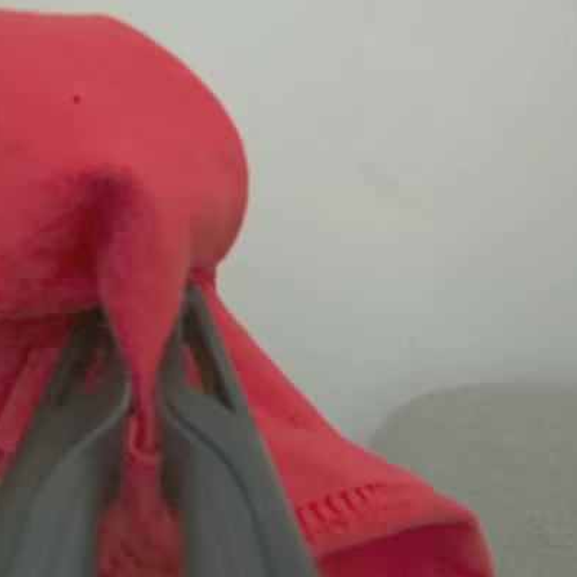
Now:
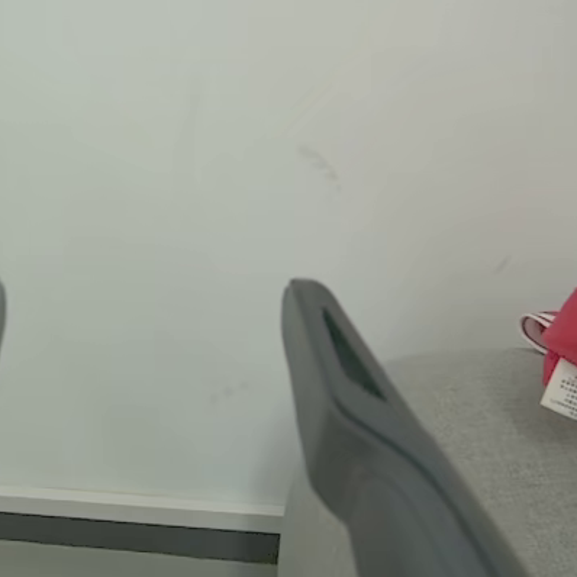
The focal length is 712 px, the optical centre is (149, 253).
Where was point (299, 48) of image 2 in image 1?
[388, 101]
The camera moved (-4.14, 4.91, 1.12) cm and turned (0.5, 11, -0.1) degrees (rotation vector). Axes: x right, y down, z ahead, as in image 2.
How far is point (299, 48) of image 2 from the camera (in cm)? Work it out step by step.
In image 1: (388, 101)
Lens distortion: small
Corrected for the turn = (388, 101) rotated by (-0.5, -11, 0.1) degrees = (243, 114)
Shift in y = 114 - 48 = 66 px
Pixels from centre = 114 - 253 = -139 px
Depth = (focal length * move down - pixels from centre * move ahead) / shift = (712 * 4.91 - (-139) * 1.12) / 66 = (3495.92 - (-155.68)) / 66 = 3651.6 / 66 = 55.3 cm
